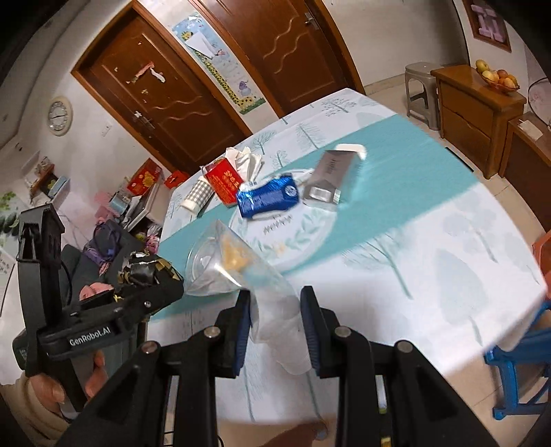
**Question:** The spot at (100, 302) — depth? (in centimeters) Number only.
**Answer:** 14.7

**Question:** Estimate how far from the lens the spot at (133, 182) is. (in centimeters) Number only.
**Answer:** 167.7

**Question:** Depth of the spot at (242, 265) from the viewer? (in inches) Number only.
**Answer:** 4.6

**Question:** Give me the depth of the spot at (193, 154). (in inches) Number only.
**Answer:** 81.1

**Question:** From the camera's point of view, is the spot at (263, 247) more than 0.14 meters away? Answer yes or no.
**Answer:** yes

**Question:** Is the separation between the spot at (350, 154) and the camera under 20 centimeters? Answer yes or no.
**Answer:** no

